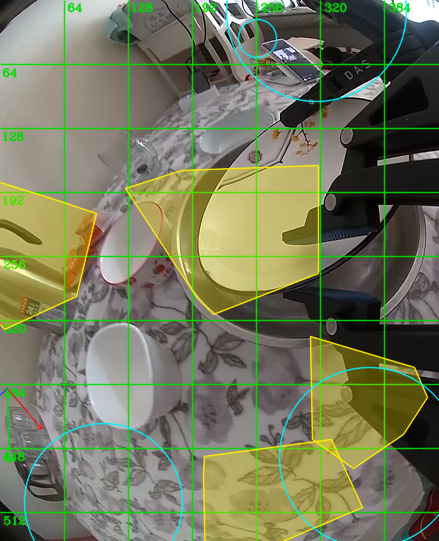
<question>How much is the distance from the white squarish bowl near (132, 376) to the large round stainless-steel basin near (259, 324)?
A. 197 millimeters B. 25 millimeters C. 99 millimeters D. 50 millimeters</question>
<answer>A</answer>
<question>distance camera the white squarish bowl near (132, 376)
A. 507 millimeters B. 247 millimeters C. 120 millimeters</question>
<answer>B</answer>
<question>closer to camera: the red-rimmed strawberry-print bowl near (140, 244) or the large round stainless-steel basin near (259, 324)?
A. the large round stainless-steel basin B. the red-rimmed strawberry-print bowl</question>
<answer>A</answer>
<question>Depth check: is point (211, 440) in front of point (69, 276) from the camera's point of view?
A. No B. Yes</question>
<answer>B</answer>
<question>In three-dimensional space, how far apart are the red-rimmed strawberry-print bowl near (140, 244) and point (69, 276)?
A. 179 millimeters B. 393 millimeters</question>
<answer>A</answer>
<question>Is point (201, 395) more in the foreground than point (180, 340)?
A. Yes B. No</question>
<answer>A</answer>
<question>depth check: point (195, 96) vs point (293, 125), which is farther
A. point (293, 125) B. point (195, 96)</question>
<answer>B</answer>
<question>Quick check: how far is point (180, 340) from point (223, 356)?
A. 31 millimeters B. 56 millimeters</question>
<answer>B</answer>
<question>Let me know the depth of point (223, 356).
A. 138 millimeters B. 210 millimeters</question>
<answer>B</answer>
